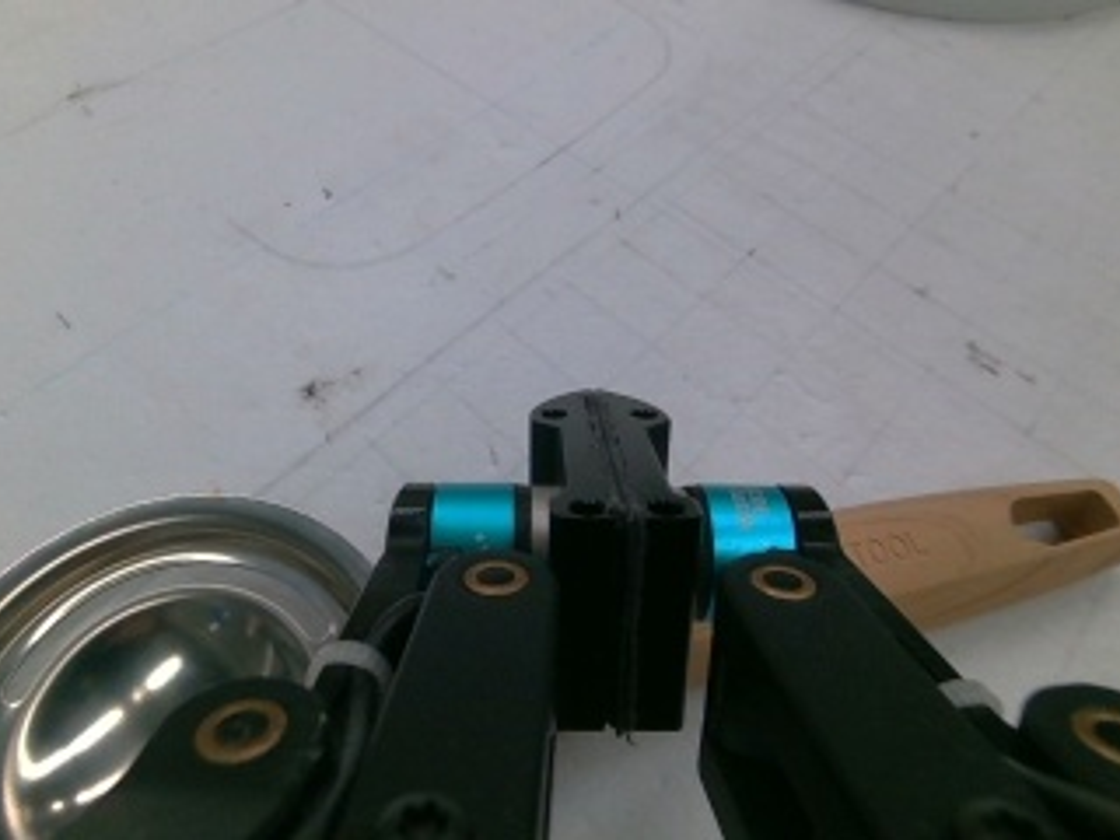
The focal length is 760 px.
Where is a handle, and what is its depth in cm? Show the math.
Pixel: (957, 551)
Edges: (985, 488), (1004, 602)
Apparent size = sqrt((1004 - 985)**2 + (602 - 488)**2) = 116 px
Real size ~ 2.0 cm
Distance = focal length * real size / apparent size = 760 * 2.0 / 116 = 13.1 cm
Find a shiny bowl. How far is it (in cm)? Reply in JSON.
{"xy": [187, 596], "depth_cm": 11.7}
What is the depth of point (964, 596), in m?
0.128
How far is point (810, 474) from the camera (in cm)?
15.2
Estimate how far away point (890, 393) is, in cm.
16.3
